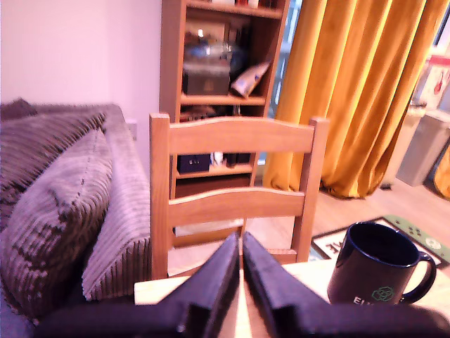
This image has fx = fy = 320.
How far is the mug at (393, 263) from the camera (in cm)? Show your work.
Real size ≈ 11.4 cm
Edges: (337, 261), (435, 266)
Size in pixels = √((435 - 337)² + (266 - 261)²) = 98 px
Depth = focal length × real size / size in pixels = 320 × 11.4 / 98 = 37.2 cm
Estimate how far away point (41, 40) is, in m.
1.131
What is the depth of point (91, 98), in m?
1.282
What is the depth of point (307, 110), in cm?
167.5
